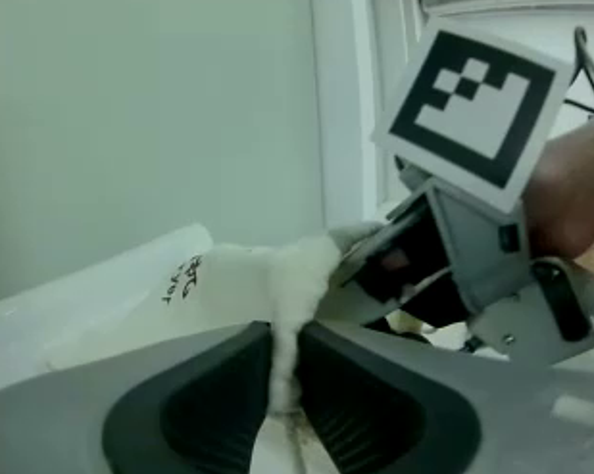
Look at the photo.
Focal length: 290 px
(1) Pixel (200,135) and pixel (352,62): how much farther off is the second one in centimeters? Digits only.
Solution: 39.1
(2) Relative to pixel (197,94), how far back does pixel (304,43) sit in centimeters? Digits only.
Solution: 36.9
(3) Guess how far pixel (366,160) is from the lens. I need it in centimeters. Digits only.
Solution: 112.4
